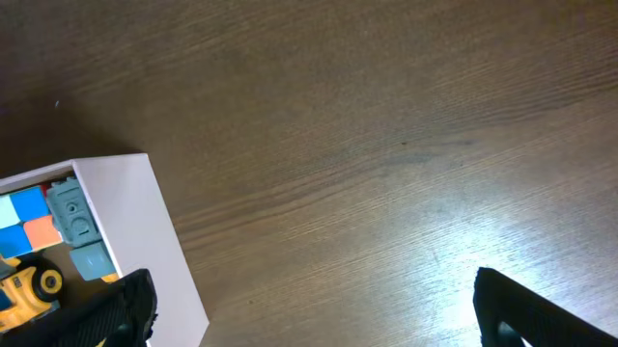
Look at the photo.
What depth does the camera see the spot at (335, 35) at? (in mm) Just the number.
299
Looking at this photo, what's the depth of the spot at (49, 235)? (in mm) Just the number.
254
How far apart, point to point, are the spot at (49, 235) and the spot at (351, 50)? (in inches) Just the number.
12
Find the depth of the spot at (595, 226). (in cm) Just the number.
33
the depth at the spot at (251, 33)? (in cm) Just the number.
30
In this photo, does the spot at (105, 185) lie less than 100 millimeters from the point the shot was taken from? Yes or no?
No
